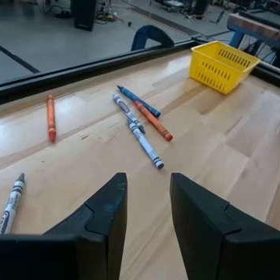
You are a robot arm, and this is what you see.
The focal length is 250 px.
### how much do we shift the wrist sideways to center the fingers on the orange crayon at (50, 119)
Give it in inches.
4.1 left

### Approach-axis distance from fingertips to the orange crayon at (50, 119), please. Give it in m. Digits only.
0.198

